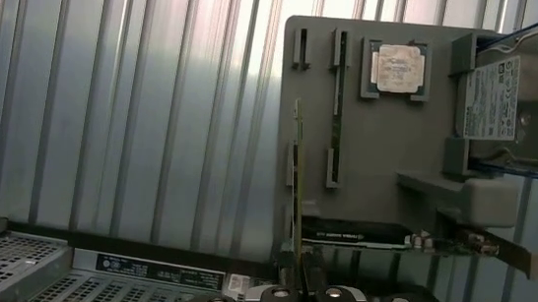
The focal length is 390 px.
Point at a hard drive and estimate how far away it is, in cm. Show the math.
Location: (528, 92)
Edge pixels: (524, 174), (528, 28)
Span in pixels = sqrt((528 - 524)**2 + (174 - 28)**2) = 146 px
Real span ~ 10.5 cm
Distance from the camera = focal length * real span / span in pixels = 390 * 10.5 / 146 = 28.0 cm
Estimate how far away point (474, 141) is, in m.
0.331
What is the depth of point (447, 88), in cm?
37.2
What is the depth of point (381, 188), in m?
0.370
